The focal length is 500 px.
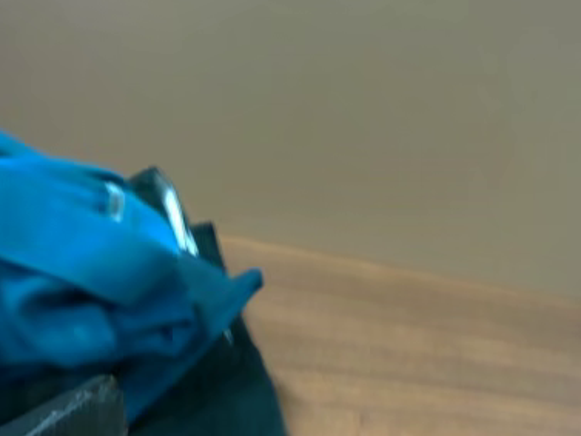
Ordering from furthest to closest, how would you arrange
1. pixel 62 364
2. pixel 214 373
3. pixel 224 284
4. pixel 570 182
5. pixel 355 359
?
pixel 570 182 > pixel 355 359 > pixel 224 284 > pixel 214 373 > pixel 62 364

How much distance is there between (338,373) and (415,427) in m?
0.089

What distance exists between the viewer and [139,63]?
0.605m

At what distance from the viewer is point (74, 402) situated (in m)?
0.087

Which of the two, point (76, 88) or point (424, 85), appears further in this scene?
point (76, 88)

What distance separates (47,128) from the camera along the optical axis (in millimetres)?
655

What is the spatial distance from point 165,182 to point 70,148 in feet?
0.703

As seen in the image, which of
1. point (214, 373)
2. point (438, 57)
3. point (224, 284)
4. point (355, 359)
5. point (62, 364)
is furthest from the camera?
point (438, 57)

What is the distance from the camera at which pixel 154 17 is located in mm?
580

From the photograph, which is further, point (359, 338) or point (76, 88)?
point (76, 88)

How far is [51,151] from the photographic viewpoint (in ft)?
2.193

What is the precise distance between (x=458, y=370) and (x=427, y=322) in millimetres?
81

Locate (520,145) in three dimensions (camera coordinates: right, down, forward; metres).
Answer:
(0.287, -0.091, 0.591)

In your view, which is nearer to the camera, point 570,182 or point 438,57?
point 438,57

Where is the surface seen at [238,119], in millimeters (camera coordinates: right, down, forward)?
(-60, -118, 621)

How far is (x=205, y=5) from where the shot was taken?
567mm

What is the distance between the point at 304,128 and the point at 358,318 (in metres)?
0.236

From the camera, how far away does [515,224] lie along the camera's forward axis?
63.9 centimetres

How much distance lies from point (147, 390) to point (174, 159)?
0.374 meters

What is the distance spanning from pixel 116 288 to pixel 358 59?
40.1 centimetres

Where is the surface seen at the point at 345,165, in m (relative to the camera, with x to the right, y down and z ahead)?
(0.072, -0.066, 0.631)

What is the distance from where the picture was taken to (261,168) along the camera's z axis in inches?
25.40

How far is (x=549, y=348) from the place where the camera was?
0.567m
